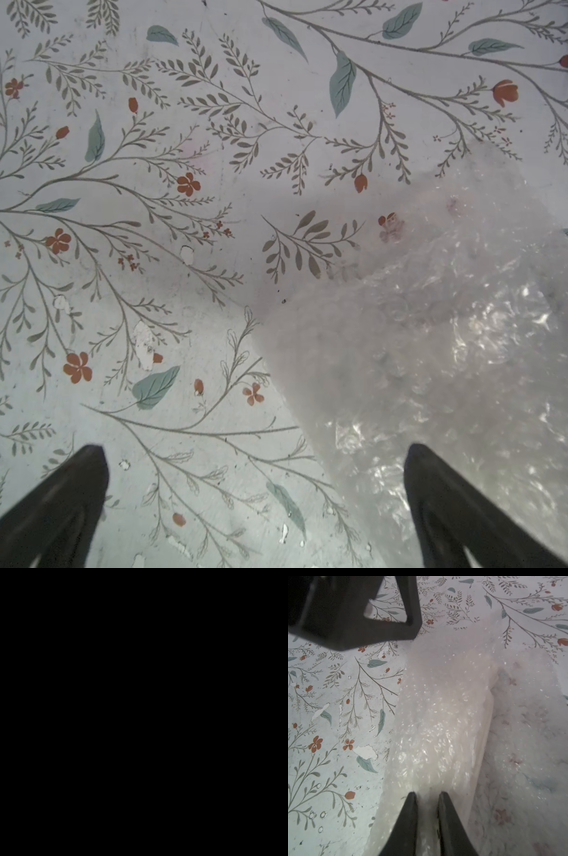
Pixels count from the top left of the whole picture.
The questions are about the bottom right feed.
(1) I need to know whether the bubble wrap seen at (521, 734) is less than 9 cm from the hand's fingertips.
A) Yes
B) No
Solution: B) No
